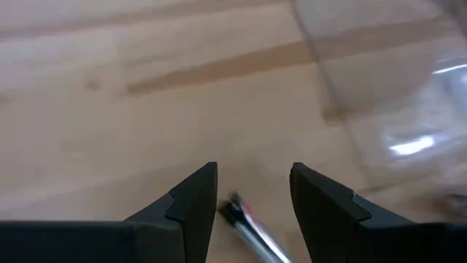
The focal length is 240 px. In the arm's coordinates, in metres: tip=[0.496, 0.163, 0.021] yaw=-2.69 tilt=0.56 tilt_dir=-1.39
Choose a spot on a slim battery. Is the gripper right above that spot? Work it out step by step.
Slim battery: pixel (248, 223)
Where the gripper would land: (244, 175)
Gap right in the picture ≈ 0.003 m
Gap up in the picture ≈ -0.027 m
Picture right, in the arm's axes = (cos(yaw), sin(yaw)) = (cos(-2.69), sin(-2.69)) = (-0.900, -0.436)
Picture up, in the arm's axes = (-sin(yaw), cos(yaw)) = (0.436, -0.900)
Move = gap right * picture right + gap up * picture up = 0.003 * (-0.900, -0.436) + (-0.027) * (0.436, -0.900) = (-0.014, 0.023) m
New position = tip + move = (0.496, 0.163) + (-0.014, 0.023) = (0.482, 0.186) m
Length of the move = sqrt((-0.014)^2 + 0.023^2) = 0.027 m
Lined up (within 0.02 m)? 0.027 >= 0.02, so no
